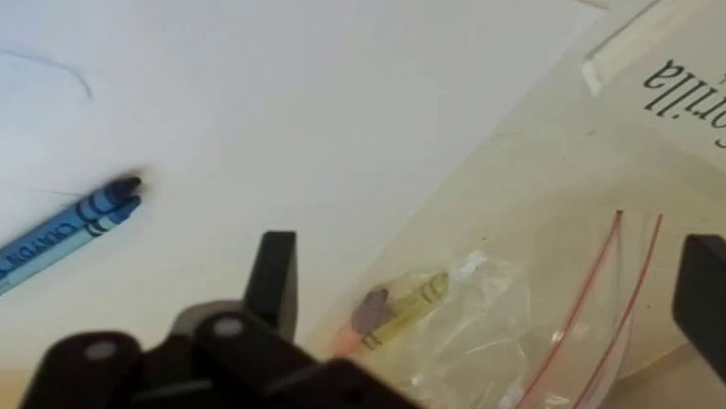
For the surface at <705, 395> and the yellow crayon near <416, 308>, whose distance to the camera is larger? -> The surface at <705, 395>
Find the depth of the surface at <401, 128>. -> 9.9 inches
Along the viewing direction, how far away is the surface at <253, 273>? -> 5.3 inches
is the surface at <500, 184> more distant from the lens than the surface at <114, 355> -> Yep
Could you check if the surface at <187, 219> is closer to the camera than 7.8 inches? -> Nope
